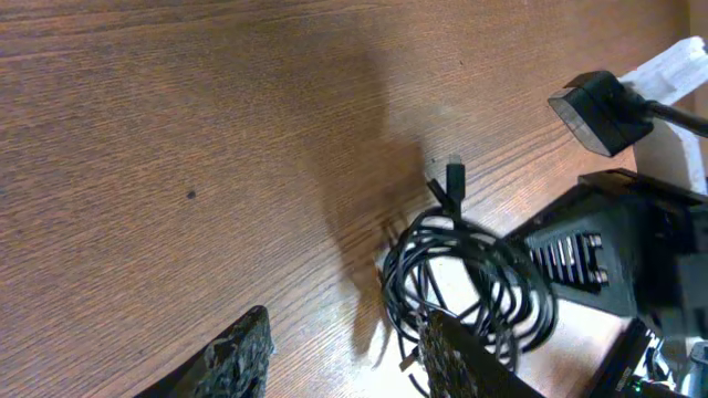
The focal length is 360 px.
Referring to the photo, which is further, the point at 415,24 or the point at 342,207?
the point at 415,24

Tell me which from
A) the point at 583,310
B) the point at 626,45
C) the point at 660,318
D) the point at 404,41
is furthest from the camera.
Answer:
the point at 626,45

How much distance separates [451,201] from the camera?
9.66 inches

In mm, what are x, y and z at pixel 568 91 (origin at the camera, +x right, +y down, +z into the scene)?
(111, -57, 186)

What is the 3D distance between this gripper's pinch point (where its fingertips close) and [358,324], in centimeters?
14.9

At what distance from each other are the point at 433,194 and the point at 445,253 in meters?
0.058

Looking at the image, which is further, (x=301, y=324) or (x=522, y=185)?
(x=522, y=185)

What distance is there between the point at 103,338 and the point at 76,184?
0.223 feet

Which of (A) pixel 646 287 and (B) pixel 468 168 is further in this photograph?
(B) pixel 468 168

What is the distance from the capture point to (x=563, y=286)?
0.204 m

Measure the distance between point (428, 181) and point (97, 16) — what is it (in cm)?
21.2

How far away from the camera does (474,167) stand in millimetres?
302

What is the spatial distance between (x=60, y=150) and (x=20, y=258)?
45 mm

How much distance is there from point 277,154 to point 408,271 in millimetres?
115

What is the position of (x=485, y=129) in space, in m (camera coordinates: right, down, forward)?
(0.112, -0.060, 0.309)

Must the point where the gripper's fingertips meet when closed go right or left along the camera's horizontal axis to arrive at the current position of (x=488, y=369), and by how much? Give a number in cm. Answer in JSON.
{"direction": "right", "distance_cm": 2.5}

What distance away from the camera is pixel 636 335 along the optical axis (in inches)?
19.90

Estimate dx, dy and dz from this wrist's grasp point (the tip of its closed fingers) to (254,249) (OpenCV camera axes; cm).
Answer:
(-5.3, -0.7, 9.9)

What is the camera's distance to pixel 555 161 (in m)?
0.383

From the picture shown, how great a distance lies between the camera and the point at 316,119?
21.4 cm

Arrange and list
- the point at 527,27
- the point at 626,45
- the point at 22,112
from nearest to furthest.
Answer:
the point at 22,112 → the point at 527,27 → the point at 626,45

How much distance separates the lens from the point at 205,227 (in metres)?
0.179

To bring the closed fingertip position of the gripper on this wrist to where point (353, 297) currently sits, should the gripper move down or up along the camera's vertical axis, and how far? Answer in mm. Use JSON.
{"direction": "down", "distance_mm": 30}

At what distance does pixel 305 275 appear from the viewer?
21.2 cm

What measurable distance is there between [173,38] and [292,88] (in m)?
0.064

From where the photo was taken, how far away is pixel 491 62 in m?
0.314

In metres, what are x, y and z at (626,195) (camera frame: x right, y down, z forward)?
(0.138, -0.002, 0.181)
